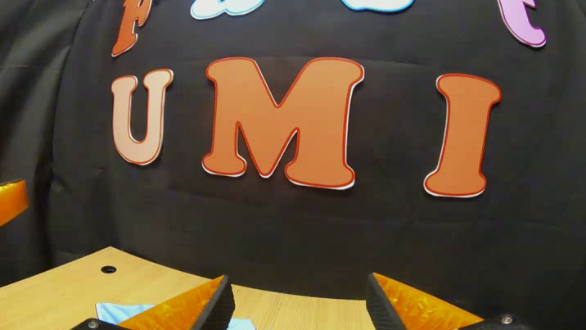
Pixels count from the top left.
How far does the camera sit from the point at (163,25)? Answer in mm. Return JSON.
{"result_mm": 588}
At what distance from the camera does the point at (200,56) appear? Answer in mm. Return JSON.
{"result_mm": 576}
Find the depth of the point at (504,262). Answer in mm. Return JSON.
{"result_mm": 491}
